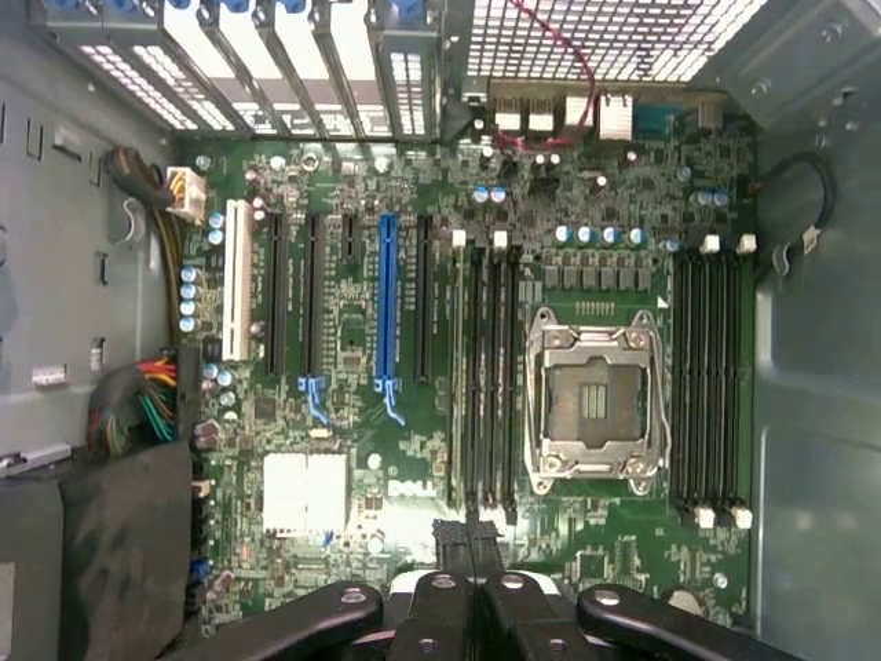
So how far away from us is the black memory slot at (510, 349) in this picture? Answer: 11.9 inches
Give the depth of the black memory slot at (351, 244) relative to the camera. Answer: 11.8 inches
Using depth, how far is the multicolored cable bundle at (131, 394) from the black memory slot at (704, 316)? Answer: 11.7 inches
